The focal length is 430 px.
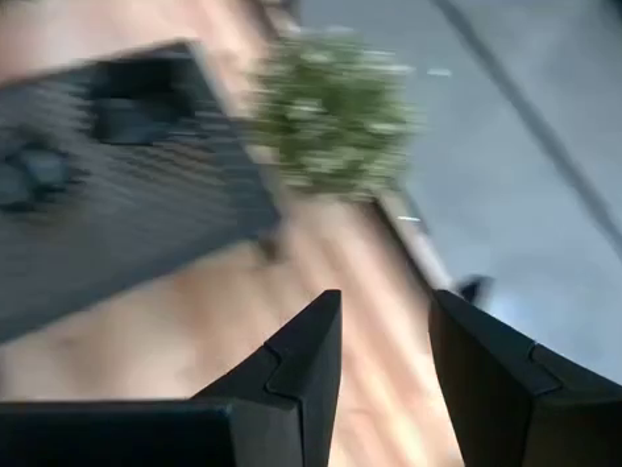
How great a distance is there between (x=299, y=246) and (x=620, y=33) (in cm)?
251.7

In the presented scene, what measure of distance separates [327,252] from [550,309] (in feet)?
4.102

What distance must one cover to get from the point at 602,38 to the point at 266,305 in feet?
8.083

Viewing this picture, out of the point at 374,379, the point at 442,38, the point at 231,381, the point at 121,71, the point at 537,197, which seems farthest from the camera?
the point at 442,38

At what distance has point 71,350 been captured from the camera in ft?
1.570

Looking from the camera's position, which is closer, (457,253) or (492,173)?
(457,253)

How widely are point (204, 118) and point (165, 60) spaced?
0.061 metres

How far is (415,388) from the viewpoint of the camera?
50.4cm

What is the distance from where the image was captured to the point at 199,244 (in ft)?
1.251

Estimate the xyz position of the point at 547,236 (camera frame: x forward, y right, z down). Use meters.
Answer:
(1.570, 0.913, 0.012)

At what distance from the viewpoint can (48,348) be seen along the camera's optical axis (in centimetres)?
47.6

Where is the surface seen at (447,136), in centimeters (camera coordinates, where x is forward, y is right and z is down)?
(170.2, 55.8, -39.5)

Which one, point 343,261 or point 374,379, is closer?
point 374,379

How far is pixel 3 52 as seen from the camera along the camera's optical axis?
1.977 ft

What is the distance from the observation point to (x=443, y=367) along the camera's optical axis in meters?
0.091

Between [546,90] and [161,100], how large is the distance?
197.5 cm

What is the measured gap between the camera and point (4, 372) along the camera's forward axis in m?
0.463

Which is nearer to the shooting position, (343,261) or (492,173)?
(343,261)

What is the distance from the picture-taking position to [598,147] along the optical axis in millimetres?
1784

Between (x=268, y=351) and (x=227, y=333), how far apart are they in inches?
17.73

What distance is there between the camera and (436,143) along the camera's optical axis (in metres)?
1.684

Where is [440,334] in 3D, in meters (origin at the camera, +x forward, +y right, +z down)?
(0.091, 0.028, 0.022)

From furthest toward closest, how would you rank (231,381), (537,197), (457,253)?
1. (537,197)
2. (457,253)
3. (231,381)
